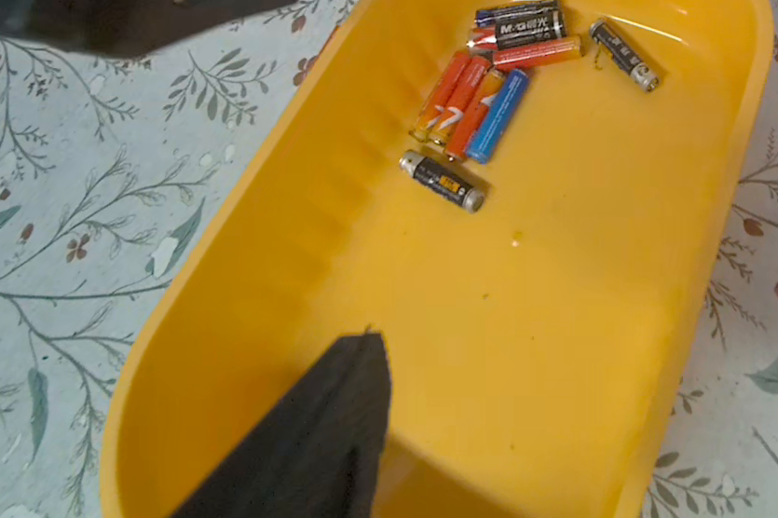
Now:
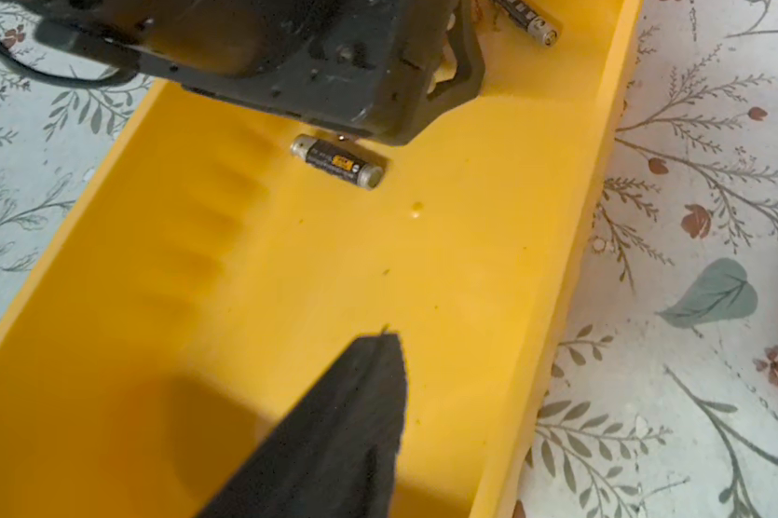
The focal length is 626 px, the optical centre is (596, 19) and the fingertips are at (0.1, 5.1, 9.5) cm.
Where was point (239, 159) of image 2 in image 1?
[353, 167]
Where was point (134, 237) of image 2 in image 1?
[265, 237]
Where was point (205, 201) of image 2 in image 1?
[321, 203]
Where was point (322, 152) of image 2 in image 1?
[429, 170]
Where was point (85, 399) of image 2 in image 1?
[215, 376]
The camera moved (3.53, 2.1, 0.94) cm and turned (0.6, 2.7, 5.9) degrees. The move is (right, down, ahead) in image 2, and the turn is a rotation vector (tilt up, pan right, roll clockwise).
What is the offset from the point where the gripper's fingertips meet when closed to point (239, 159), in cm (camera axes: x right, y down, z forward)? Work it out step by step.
Same point in image 1: (353, 167)
Lens distortion: small
Corrected for the turn = (353, 167) rotated by (-0.6, -2.7, -5.9) degrees = (335, 203)
Shift in x = 335 - 239 = 96 px
Pixels from centre = 335 - 596 = -261 px
Depth = (focal length * move right - pixels from centre * move ahead) / shift = (626 * 3.53 - (-261) * 0.94) / 96 = (2209.78 - (-245.34)) / 96 = 2455.12 / 96 = 25.6 cm
Right of the camera ~ -14.6 cm
Down from the camera ~ 5.4 cm
Offset = (right, down, depth) - fingertips = (-14.6, 5.4, 25.6) - (0.1, 5.1, 9.5) = (-14.7, 0.3, 16.1) cm
Between the fingers? no
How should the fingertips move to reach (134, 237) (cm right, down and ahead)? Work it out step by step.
Same point in image 1: (265, 237)
Lens distortion: small
Corrected for the turn = (265, 237) rotated by (-0.6, -2.7, -5.9) degrees = (250, 286)
Shift in x = 250 - 134 = 116 px
Pixels from centre = 250 - 596 = -346 px
Depth = (focal length * move right - pixels from centre * move ahead) / shift = (626 * 3.53 - (-346) * 0.94) / 116 = (2209.78 - (-325.24)) / 116 = 2535.02 / 116 = 21.9 cm
Right of the camera ~ -16.2 cm
Down from the camera ~ 7.1 cm
Offset = (right, down, depth) - fingertips = (-16.2, 7.1, 21.9) - (0.1, 5.1, 9.5) = (-16.3, 2.0, 12.4) cm
Between the fingers? no
